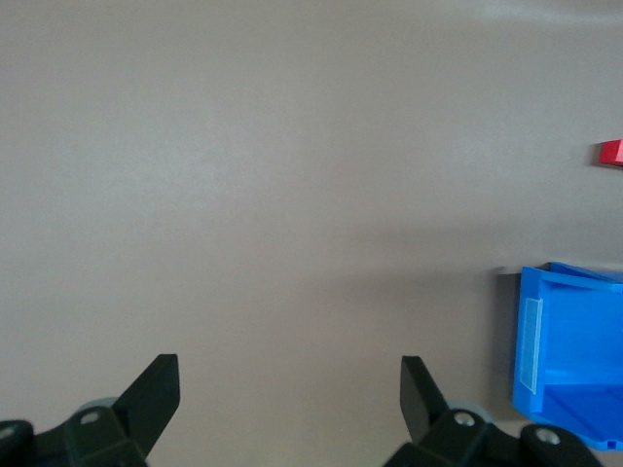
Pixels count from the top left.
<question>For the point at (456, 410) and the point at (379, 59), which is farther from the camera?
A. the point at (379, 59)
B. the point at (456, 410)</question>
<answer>A</answer>
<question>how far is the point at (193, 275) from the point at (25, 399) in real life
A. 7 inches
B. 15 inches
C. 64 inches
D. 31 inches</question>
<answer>B</answer>
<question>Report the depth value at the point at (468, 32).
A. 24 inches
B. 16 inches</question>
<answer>A</answer>
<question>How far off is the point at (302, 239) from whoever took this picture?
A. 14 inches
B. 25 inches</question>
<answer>B</answer>
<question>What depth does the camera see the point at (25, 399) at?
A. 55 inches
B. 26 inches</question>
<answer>B</answer>
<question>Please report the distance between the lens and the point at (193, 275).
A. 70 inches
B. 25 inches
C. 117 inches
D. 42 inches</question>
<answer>B</answer>
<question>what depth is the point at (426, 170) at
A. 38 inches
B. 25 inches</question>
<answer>B</answer>
